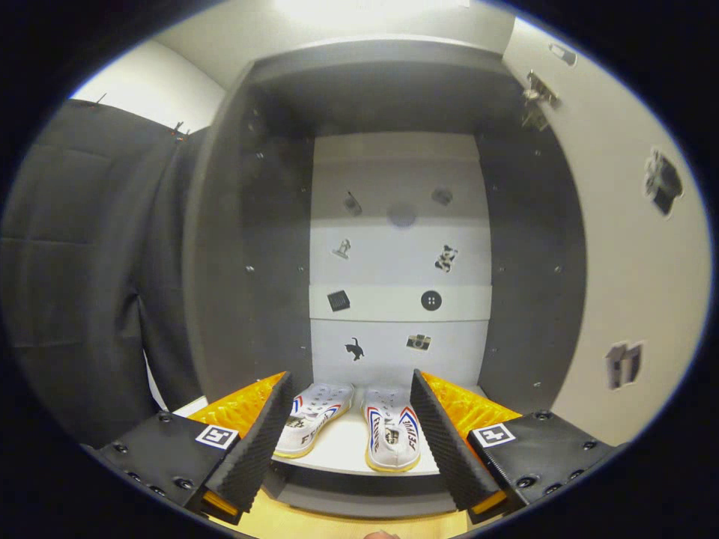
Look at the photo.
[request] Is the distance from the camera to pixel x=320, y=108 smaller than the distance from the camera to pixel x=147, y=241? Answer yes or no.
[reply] Yes.
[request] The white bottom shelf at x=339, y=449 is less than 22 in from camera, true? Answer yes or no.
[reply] Yes.
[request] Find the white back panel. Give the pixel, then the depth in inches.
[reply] x=399, y=254, 17.1 in
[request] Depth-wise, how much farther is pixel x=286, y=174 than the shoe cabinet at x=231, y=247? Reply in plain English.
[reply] Estimated 4.8 in.
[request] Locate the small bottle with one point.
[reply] This image doesn't seem to have a small bottle in it.
